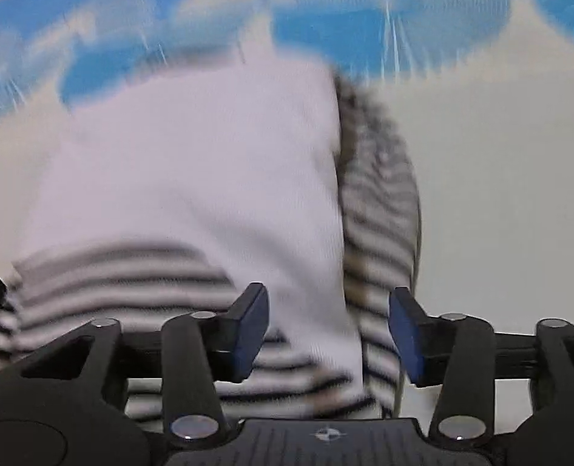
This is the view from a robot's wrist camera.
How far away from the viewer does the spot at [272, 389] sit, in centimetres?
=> 20.0cm
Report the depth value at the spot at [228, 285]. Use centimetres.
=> 21.7cm
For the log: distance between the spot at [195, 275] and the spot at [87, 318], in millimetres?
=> 66mm
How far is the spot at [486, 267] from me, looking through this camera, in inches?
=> 9.8in
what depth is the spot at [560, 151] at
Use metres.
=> 0.277m
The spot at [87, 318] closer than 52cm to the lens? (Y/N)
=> Y
